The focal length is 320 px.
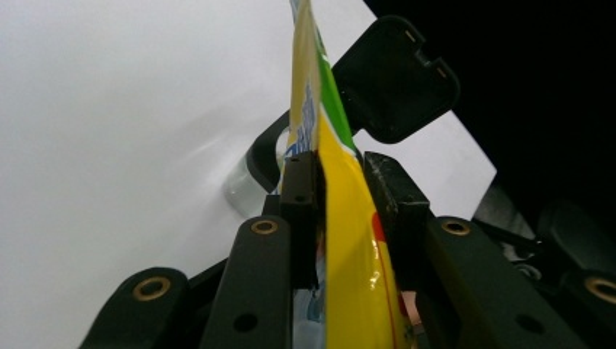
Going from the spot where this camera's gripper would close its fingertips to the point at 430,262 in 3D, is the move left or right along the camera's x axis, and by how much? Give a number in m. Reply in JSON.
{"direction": "right", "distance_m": 0.019}

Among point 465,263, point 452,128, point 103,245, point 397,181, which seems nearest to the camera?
point 465,263

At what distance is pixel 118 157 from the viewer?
0.779ft

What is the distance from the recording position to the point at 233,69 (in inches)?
12.22

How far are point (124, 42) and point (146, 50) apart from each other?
0.67 inches

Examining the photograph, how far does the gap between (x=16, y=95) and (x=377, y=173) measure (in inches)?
10.38

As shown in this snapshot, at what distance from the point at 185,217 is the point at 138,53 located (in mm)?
149

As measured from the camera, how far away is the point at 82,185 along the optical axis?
221mm

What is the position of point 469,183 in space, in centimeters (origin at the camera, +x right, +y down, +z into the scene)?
(21.8, 1.2, 42.3)

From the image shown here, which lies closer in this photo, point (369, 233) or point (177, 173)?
point (369, 233)

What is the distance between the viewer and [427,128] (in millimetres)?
418

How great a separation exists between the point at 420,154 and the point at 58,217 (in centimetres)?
36.5

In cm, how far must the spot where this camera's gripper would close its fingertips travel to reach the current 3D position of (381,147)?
27.1

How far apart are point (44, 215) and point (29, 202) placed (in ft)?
0.039

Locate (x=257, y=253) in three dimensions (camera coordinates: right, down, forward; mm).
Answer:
(-10, 16, 65)

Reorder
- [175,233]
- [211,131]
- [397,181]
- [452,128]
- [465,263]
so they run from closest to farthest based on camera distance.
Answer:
1. [465,263]
2. [397,181]
3. [175,233]
4. [211,131]
5. [452,128]

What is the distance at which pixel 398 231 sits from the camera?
80 millimetres

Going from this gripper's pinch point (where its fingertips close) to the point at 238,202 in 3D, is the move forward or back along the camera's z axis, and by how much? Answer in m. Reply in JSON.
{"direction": "forward", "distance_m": 0.154}

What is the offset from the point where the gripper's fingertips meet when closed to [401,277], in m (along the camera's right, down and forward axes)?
(0.015, 0.025, -0.028)

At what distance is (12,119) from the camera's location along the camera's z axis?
214 millimetres

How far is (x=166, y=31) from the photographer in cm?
28.9

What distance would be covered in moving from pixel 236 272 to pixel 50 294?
0.678ft

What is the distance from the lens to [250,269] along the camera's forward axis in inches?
2.40

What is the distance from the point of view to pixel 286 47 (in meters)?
0.352

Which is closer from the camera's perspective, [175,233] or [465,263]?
[465,263]

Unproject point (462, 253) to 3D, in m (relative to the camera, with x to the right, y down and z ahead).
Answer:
(0.032, 0.017, 0.066)
